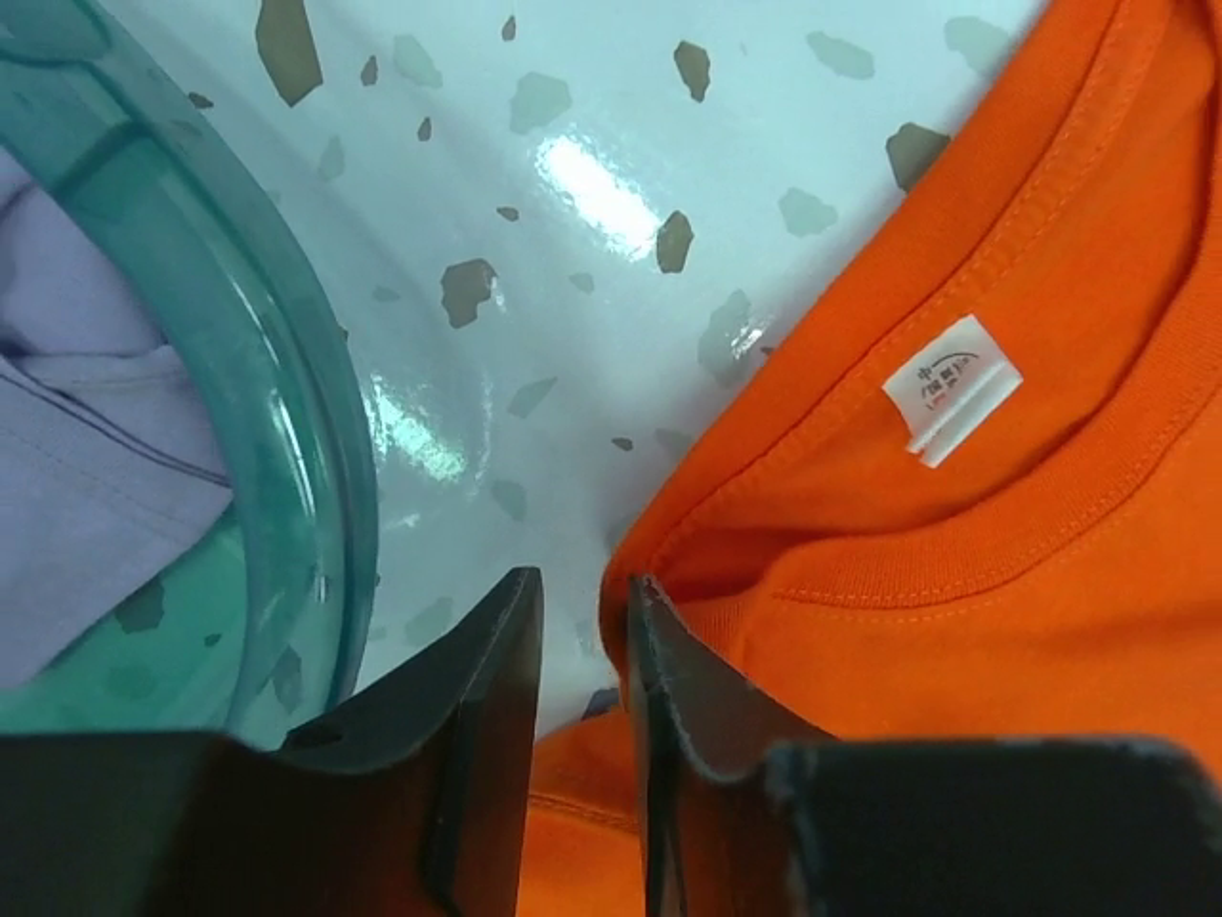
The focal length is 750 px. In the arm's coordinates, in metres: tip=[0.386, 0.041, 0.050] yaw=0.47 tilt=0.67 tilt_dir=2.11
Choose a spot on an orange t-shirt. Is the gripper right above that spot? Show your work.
Orange t-shirt: at (1028, 583)
Spot straight below the gripper: (597, 534)
Offset right in the image ≈ 0.105 m
Offset up in the image ≈ -0.009 m
Image right, in the arm's axes = (cos(yaw), sin(yaw)) = (cos(0.47), sin(0.47)) = (0.892, 0.453)
Image up, in the arm's axes = (-sin(yaw), cos(yaw)) = (-0.453, 0.892)
Move = offset right × image right + offset up × image up = 0.105 × (0.892, 0.453) + (-0.009) × (-0.453, 0.892) = (0.098, 0.040) m
New position = tip + move = (0.386, 0.041) + (0.098, 0.040) = (0.484, 0.081) m
Length of the move = √(0.098² + 0.040²) = 0.106 m
Lined up (within 0.02 m)? 0.106 ≥ 0.02, so no
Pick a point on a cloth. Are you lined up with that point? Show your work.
Cloth: at (111, 469)
Spot straight below the gripper: (597, 534)
Offset right in the image ≈ -0.105 m
Offset up in the image ≈ 0.020 m
Image right, in the arm's axes = (cos(yaw), sin(yaw)) = (cos(0.47), sin(0.47)) = (0.892, 0.453)
Image up, in the arm's axes = (-sin(yaw), cos(yaw)) = (-0.453, 0.892)
Move = offset right × image right + offset up × image up = -0.105 × (0.892, 0.453) + 0.020 × (-0.453, 0.892) = (-0.103, -0.030) m
New position = tip + move = (0.386, 0.041) + (-0.103, -0.030) = (0.283, 0.011) m
Length of the move = √((-0.103)² + (-0.030)²) = 0.107 m
Lined up (within 0.02 m)? 0.107 ≥ 0.02, so no
